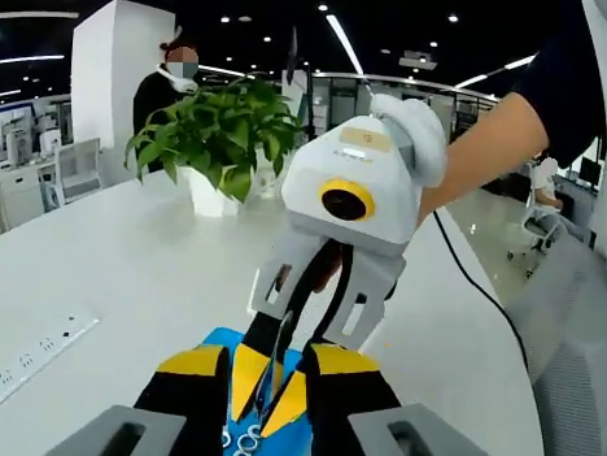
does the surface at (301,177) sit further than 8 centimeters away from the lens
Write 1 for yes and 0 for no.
1
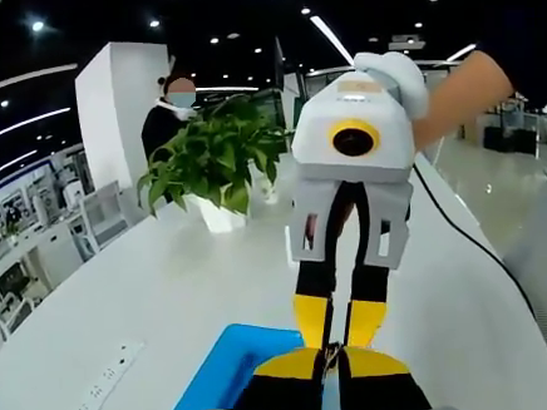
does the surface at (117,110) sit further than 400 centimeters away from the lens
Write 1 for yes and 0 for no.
0
